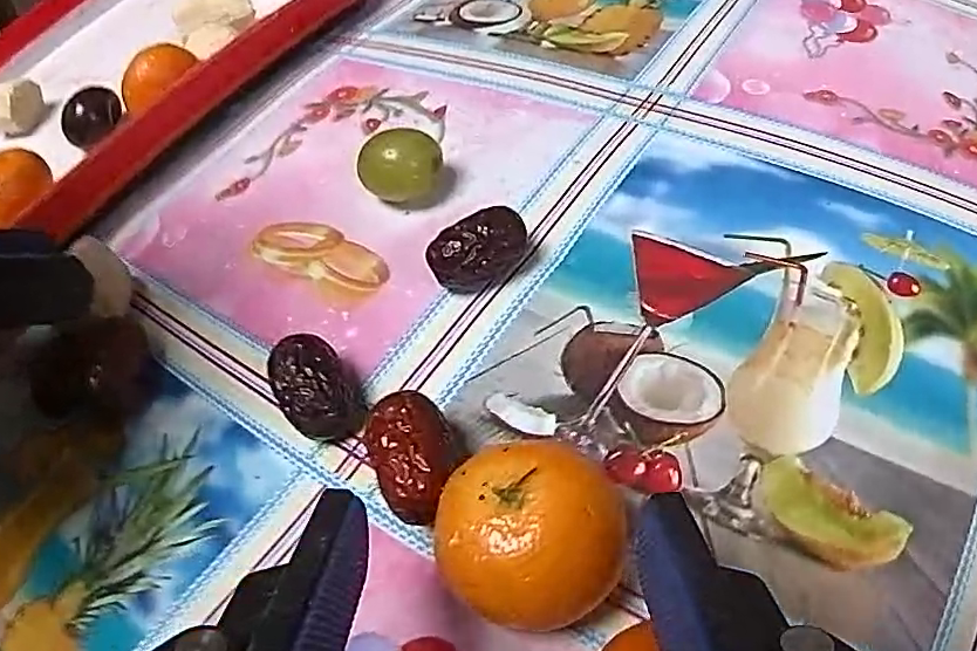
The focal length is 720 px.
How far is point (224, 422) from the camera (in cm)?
18.0
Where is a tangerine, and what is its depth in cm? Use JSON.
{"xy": [163, 64], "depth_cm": 25.1}
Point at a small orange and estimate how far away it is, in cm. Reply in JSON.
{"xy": [527, 519], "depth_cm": 12.0}
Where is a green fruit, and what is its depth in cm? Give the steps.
Position in the image: (397, 164)
Endpoints: (357, 166), (442, 166)
Size in the image = 442 - 357 = 85 px
Physical size ≈ 2.6 cm
Distance = focal length · physical size / size in the image = 720 · 2.6 / 85 = 22.0 cm
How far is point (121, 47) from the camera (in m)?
0.337
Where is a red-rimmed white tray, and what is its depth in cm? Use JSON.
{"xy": [79, 38], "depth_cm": 36.3}
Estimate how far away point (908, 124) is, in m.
0.214
